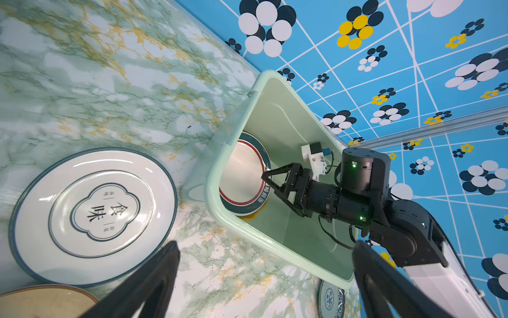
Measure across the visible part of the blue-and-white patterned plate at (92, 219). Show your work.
True size ~ 18.3 cm
Edges: (64, 158), (121, 276)
Size in the image = sqrt((121 - 64)**2 + (276 - 158)**2) = 131 px
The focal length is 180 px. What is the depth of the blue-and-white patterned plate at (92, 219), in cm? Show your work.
Depth = focal length * true size / size in the image = 180 * 18.3 / 131 = 25.1 cm
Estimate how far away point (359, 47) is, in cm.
50.8
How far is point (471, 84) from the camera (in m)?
0.567
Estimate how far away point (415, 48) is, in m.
0.490
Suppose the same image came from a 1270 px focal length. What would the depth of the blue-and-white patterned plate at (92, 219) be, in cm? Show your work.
Depth = focal length * true size / size in the image = 1270 * 18.3 / 131 = 177.4 cm
